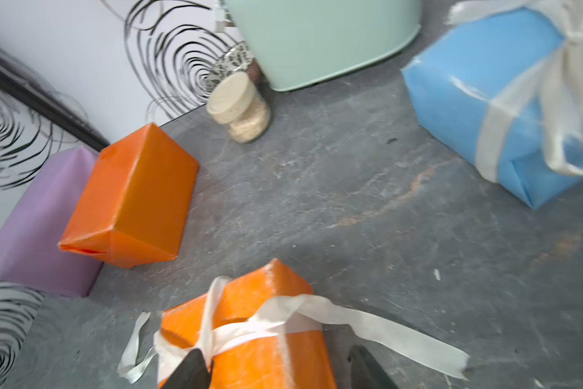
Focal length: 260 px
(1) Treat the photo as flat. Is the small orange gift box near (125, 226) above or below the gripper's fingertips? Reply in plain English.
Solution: In the photo, the small orange gift box near (125, 226) is above the gripper's fingertips.
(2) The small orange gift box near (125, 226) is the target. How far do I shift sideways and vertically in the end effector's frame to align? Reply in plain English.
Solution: To center the small orange gift box near (125, 226) on the tool axis, the gripper moves 20.1 cm left and 8.3 cm down.
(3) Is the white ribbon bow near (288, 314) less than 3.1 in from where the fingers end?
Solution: No
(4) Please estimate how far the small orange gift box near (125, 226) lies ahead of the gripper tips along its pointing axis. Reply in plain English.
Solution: The approach depth from the fingertips to the small orange gift box near (125, 226) is about 23.3 cm.
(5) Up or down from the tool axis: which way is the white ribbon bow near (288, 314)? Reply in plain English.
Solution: For pointing at the white ribbon bow near (288, 314), the required vertical shift in gripper coordinates is down.
